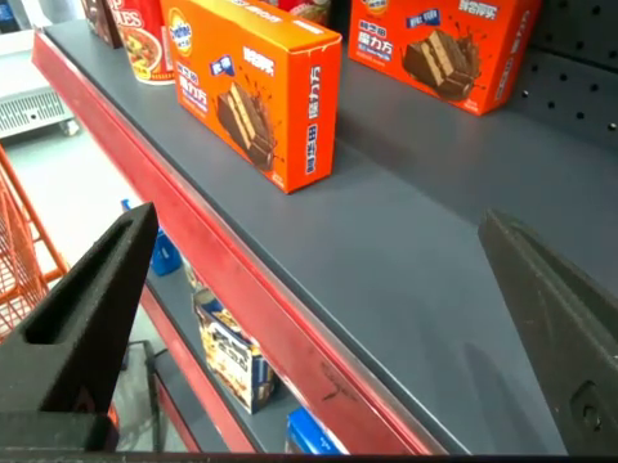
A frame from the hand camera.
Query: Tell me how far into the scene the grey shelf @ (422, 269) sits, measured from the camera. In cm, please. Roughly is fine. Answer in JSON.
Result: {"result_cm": 27}
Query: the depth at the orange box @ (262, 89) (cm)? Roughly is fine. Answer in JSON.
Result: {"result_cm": 30}
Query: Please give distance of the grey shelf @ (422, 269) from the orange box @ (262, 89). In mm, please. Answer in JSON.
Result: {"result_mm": 167}
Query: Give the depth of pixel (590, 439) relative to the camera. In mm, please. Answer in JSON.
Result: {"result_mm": 82}
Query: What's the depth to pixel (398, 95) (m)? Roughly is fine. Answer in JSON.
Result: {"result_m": 0.45}
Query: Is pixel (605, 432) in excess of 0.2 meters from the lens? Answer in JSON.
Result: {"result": false}
